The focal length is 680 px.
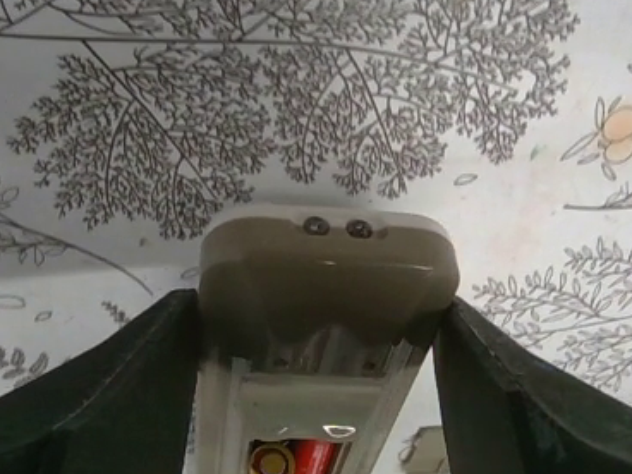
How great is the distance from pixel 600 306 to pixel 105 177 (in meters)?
0.148

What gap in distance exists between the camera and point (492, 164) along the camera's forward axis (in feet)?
0.535

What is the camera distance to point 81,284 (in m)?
0.160

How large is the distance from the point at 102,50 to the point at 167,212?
0.039 m

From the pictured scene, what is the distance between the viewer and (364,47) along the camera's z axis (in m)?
0.139

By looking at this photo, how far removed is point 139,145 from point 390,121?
0.055 metres

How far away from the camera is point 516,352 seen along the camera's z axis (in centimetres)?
10.6

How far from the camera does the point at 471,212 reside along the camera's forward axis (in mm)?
171

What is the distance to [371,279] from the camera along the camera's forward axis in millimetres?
129

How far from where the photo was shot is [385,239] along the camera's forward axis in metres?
0.130

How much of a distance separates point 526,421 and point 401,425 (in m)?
0.141

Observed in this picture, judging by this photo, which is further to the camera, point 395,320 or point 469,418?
point 395,320

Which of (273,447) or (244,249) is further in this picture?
(273,447)

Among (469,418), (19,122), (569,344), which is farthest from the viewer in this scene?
(569,344)

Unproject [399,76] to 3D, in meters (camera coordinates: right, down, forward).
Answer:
(0.018, -0.035, 0.144)

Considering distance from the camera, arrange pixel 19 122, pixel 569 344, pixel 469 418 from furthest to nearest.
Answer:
pixel 569 344
pixel 19 122
pixel 469 418

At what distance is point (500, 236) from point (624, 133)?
0.040 meters

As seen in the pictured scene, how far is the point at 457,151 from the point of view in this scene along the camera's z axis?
15.9 cm

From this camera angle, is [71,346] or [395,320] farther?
[71,346]

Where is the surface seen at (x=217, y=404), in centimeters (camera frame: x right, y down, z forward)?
(-2.2, 3.8, 15.3)

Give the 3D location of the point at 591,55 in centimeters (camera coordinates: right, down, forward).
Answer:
(6.2, -4.1, 15.1)

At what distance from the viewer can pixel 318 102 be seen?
14.4cm

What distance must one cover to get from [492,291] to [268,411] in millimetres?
75
